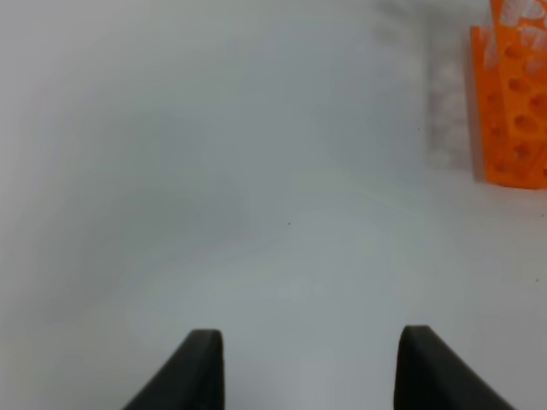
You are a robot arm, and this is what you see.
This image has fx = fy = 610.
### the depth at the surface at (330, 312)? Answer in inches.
15.6

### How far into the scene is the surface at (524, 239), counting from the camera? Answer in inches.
17.1

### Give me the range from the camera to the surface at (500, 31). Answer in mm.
481

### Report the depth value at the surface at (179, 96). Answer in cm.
49.1

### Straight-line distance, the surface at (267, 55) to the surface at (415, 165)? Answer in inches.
6.2

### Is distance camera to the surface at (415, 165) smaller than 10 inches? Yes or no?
No.

